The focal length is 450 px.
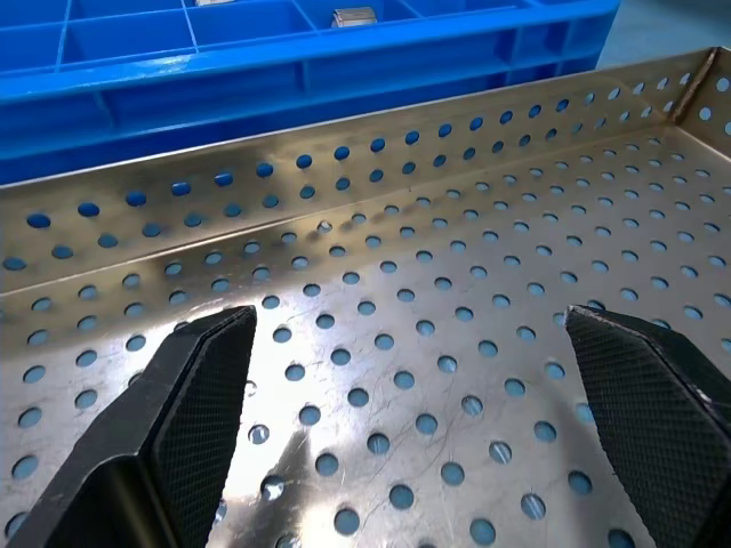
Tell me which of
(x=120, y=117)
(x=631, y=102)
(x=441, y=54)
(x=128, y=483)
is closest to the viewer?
(x=128, y=483)

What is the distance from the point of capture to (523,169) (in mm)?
219

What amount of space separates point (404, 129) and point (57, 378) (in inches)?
5.99

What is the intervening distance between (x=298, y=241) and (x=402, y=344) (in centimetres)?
6.3

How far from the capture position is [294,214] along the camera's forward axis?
193 mm

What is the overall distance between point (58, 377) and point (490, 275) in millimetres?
152

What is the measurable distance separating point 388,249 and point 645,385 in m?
0.119

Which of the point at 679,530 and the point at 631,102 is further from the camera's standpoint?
the point at 631,102

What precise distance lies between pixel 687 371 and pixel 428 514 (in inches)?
2.98

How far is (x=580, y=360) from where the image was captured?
9.7 centimetres

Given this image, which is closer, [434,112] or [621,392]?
[621,392]

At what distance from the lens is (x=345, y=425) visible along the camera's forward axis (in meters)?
0.133

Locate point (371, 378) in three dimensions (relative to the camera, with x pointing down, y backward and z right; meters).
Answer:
(0.032, -0.144, 0.004)

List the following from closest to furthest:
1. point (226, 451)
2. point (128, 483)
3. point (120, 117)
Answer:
point (128, 483)
point (226, 451)
point (120, 117)

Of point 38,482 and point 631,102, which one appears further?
point 631,102

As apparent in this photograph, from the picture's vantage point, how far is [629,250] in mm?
184

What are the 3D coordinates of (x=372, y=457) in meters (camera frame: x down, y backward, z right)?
(0.051, -0.127, 0.004)

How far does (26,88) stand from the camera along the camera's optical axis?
0.137 m

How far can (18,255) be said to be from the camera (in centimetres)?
15.7

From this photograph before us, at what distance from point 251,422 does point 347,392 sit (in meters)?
0.030

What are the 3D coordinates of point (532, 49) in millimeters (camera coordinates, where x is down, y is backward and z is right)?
(-102, -202, 78)

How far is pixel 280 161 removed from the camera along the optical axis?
172mm

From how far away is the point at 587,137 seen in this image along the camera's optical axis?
0.757 feet
